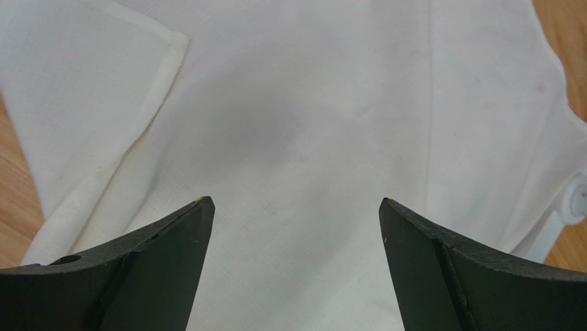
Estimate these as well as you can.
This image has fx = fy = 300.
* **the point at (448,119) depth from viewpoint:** 27.8 centimeters.
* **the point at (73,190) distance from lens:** 18.2 centimeters.
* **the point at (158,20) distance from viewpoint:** 18.8 centimeters.
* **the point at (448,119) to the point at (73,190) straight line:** 30.2 centimeters.
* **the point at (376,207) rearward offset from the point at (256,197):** 3.7 centimeters.
